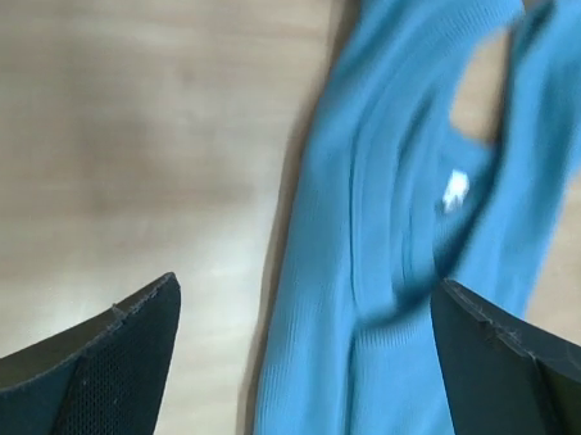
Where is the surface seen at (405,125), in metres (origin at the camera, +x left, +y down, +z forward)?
(-0.046, -0.037, 0.200)

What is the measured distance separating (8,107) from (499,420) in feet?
0.51

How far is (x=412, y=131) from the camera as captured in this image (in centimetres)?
20.6

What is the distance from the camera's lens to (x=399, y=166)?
209mm

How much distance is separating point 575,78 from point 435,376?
0.523 ft

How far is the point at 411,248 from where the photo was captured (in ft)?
0.73

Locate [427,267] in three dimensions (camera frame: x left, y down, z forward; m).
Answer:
(-0.065, 0.024, 0.233)

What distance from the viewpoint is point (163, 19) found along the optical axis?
0.17m

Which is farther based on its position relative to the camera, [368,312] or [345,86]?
[368,312]

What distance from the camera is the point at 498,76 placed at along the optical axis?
9.46 inches

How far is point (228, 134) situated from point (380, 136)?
0.06 meters

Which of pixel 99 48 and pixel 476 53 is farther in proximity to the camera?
pixel 476 53

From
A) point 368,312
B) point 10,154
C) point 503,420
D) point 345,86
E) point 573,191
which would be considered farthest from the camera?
point 573,191

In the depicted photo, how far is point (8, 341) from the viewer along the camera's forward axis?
17.0 centimetres

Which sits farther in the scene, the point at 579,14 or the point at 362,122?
the point at 579,14

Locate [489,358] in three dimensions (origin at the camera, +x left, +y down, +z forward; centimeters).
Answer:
(-4.0, 2.9, 9.9)

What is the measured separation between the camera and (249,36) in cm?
18.1

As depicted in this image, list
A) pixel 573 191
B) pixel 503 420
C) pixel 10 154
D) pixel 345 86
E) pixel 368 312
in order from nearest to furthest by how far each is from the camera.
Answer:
pixel 503 420 < pixel 10 154 < pixel 345 86 < pixel 368 312 < pixel 573 191

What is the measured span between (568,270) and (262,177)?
22.2cm

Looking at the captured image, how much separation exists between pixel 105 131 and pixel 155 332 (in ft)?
0.25

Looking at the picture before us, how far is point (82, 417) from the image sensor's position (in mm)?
86

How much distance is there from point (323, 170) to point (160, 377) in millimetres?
95

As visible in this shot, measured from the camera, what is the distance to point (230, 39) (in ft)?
0.59
